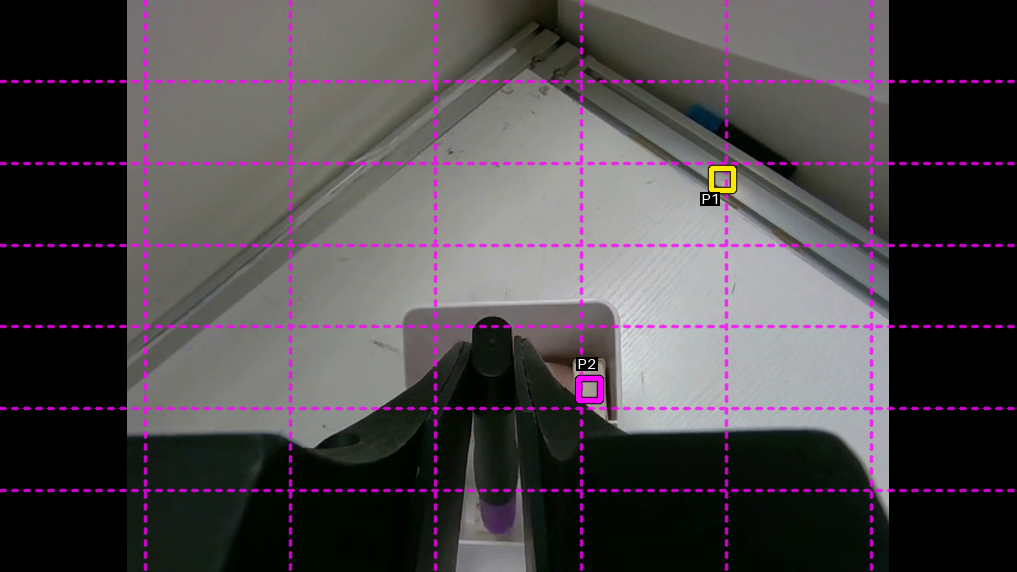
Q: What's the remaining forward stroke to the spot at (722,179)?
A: 22.8cm
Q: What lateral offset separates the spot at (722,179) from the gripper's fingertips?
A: Right 17.7cm
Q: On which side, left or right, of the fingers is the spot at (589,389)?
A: Right
